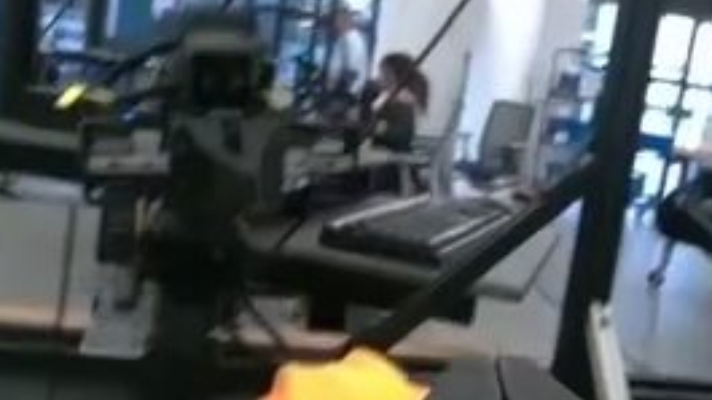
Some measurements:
the spot at pixel (x=479, y=216) distance from lens: 1328 millimetres.
the spot at pixel (x=296, y=285) depth (from camera): 1086 millimetres.
distance camera to the spot at pixel (x=463, y=92): 4712 millimetres.
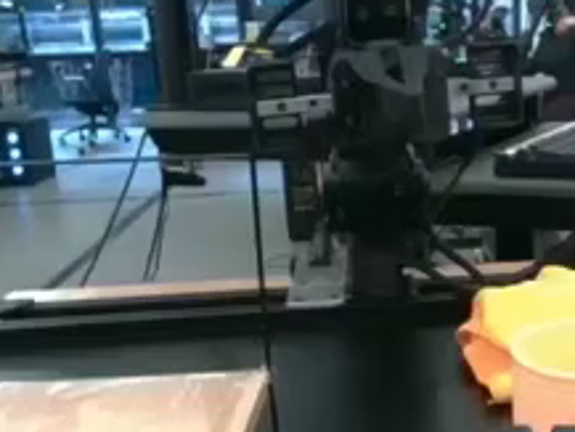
the spot at pixel (x=359, y=311) distance from lens: 758 millimetres.
the spot at pixel (x=181, y=139) depth (from camera): 1298 millimetres.
distance camera to the spot at pixel (x=56, y=35): 5604 millimetres.
